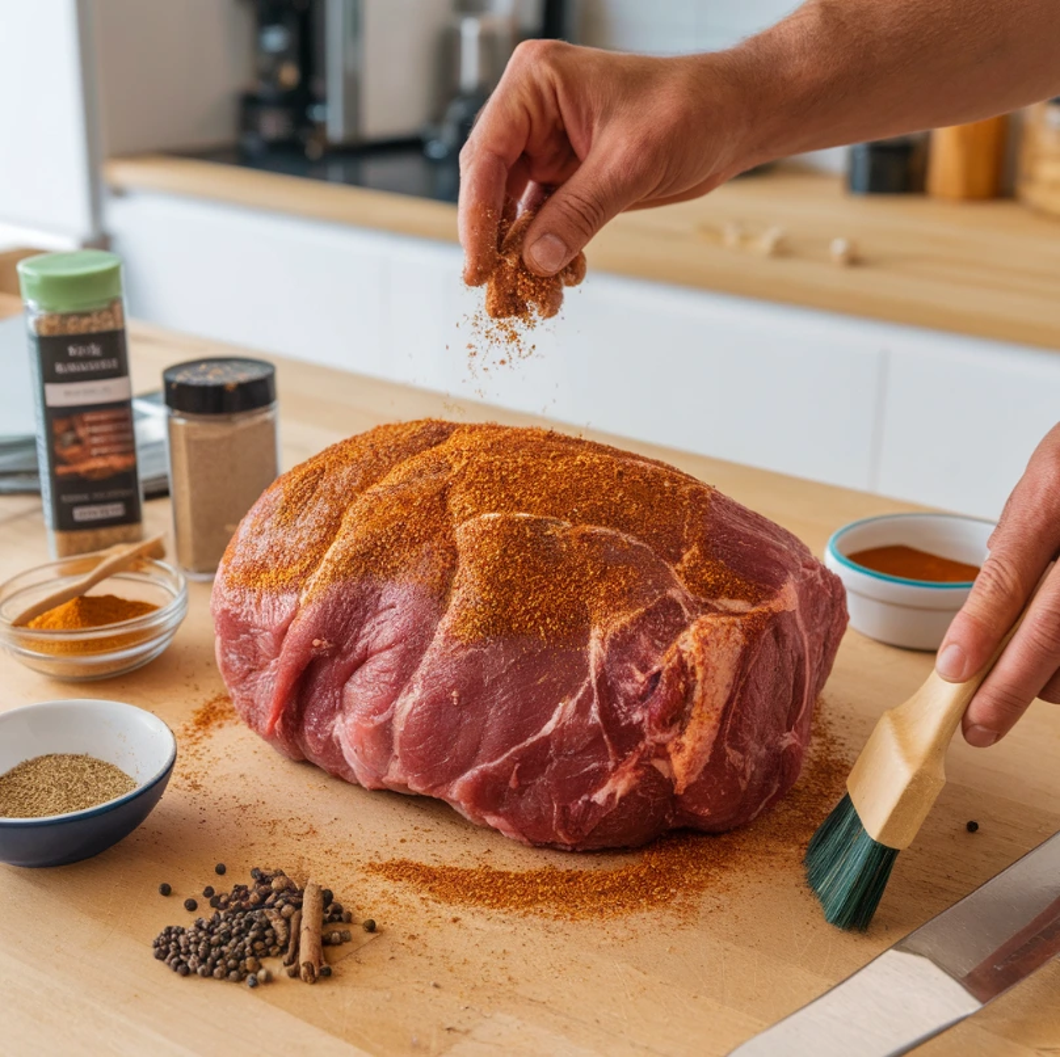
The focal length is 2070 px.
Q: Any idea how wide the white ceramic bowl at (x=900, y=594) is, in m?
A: Probably around 0.070 m.
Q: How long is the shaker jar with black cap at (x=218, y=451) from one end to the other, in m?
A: around 0.097 m
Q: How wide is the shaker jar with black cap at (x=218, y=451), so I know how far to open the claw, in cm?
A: roughly 4.6 cm
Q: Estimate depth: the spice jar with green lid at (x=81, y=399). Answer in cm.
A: Somewhere near 90.4 cm.
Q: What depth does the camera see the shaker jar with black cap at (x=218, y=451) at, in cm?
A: 90.0 cm or so.
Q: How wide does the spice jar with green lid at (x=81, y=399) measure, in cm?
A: Just about 4.1 cm.
